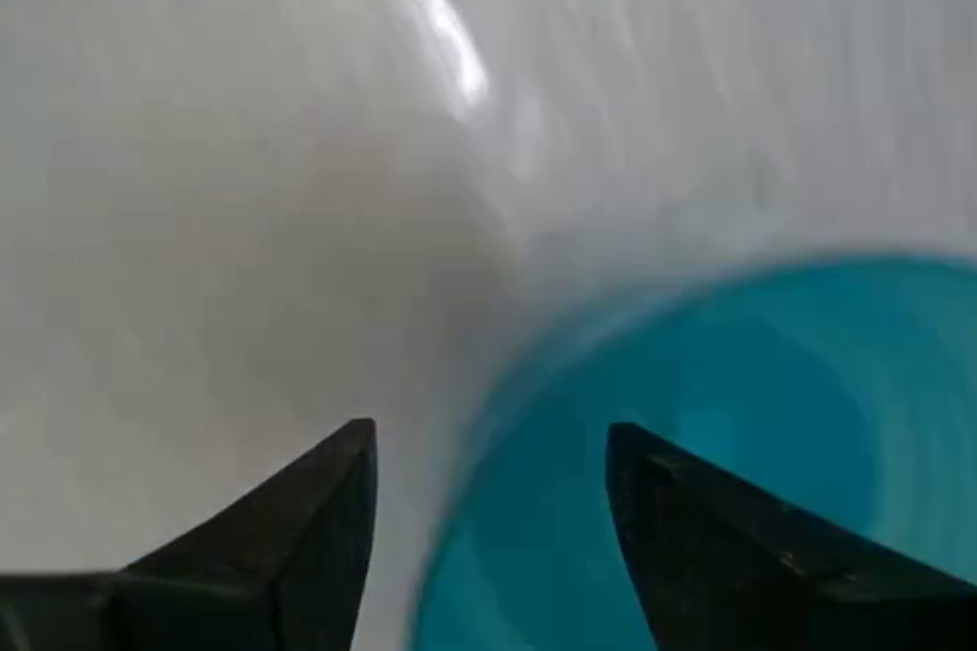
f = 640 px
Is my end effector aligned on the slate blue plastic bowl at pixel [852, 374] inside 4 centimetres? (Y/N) N
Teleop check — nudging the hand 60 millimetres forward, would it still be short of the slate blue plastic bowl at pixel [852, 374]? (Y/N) N
